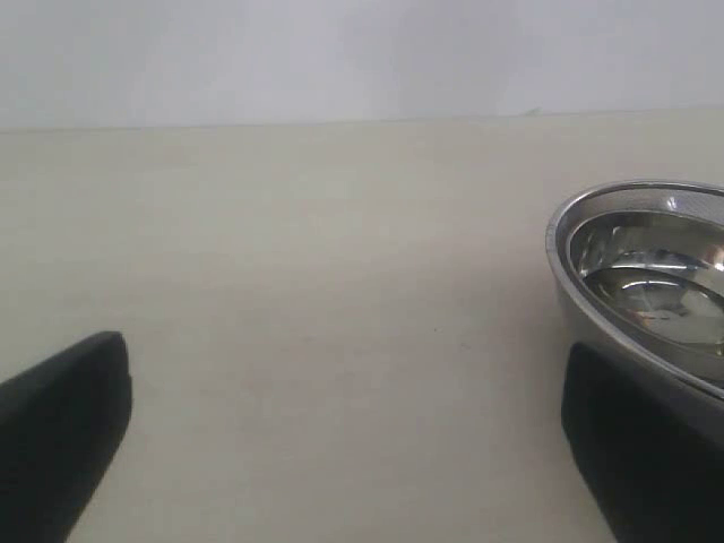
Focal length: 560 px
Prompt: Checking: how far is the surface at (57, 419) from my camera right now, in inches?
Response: It's roughly 3.3 inches from the lens.

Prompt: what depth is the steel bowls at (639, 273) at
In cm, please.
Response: I'd say 38.1 centimetres.

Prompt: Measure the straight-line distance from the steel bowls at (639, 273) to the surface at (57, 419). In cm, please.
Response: Estimated: 37.9 centimetres.

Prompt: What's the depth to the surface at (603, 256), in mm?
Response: I'd estimate 384 millimetres.

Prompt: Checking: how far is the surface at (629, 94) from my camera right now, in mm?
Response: Roughly 718 millimetres.

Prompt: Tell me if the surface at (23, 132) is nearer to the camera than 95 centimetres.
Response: Yes

